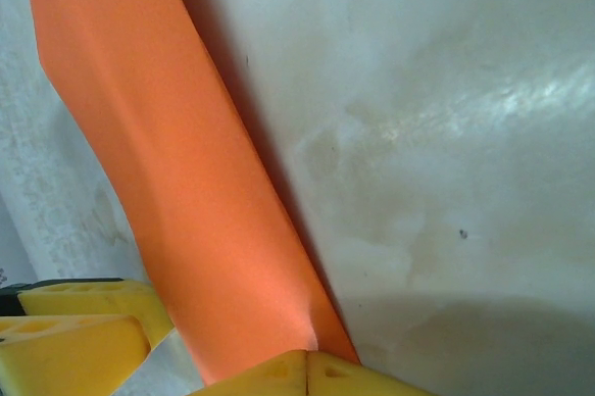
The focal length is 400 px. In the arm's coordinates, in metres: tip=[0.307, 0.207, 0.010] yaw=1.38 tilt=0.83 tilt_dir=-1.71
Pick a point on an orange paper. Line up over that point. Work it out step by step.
Orange paper: at (126, 59)
Spot straight below the gripper: (314, 367)
Offset right in the image ≈ -0.061 m
Offset up in the image ≈ 0.064 m
Image right, in the arm's axes = (cos(yaw), sin(yaw)) = (cos(1.38), sin(1.38)) = (0.190, 0.982)
Image up, in the arm's axes = (-sin(yaw), cos(yaw)) = (-0.982, 0.190)
Move = offset right * image right + offset up * image up = -0.061 * (0.190, 0.982) + 0.064 * (-0.982, 0.190) = (-0.074, -0.048) m
Target = tip + move = (0.307, 0.207) + (-0.074, -0.048) = (0.233, 0.159) m
Distance to move = sqrt((-0.074)^2 + (-0.048)^2) = 0.088 m
Lined up before moving (within 0.02 m)? 0.088 >= 0.02, so no
